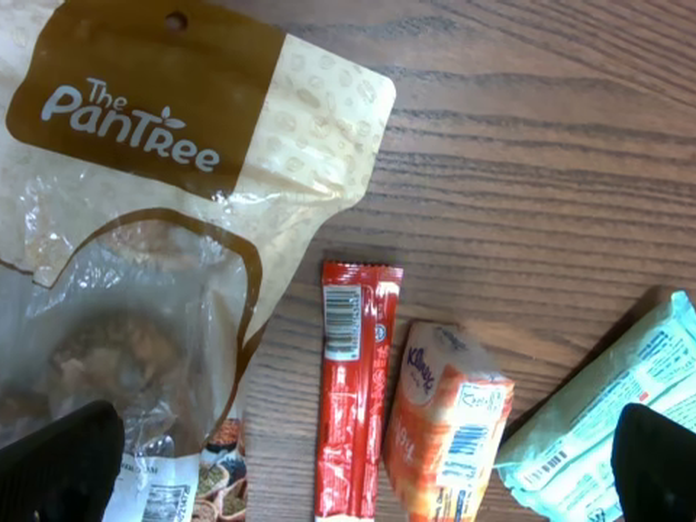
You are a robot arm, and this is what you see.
Which edge should a side-to-side scan start from, right or left, if the teal packet seen at (x=661, y=370) is meant to come ahead of the orange packet seen at (x=453, y=400)? Answer in JSON.
Answer: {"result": "right"}
If the image were displayed upside down on a monitor, which of the orange packet seen at (x=453, y=400) or the red stick pack seen at (x=358, y=284) would a viewer see further up the screen? Answer in JSON.
Answer: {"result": "the orange packet"}
Is it accurate to tell a viewer of this photo that the teal packet seen at (x=661, y=370) sits on the left side of the red stick pack seen at (x=358, y=284)? Answer in JSON.
Answer: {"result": "no"}
If a printer prints this photo starting from its top edge, which of the orange packet seen at (x=453, y=400) or the red stick pack seen at (x=358, y=284) gets printed first? Answer in JSON.
Answer: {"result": "the red stick pack"}
